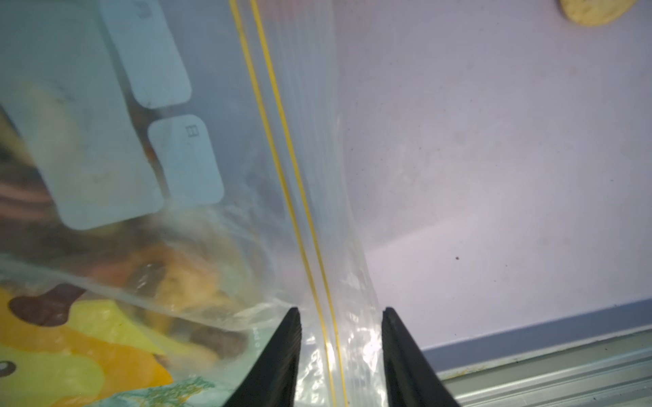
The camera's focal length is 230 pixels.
left or right to line up w/ the ziploc bag seen at 119,92?
A: left
B: right
Answer: A: left
left or right to line up w/ the yellow zip strip seen at 313,290?
A: left
B: right
Answer: A: left
What's the approach-axis offset to the ziploc bag seen at 119,92 from the fingertips?
A: 10.9 centimeters
B: 5.4 centimeters
C: 1.3 centimeters
D: 2.7 centimeters
Answer: D: 2.7 centimeters
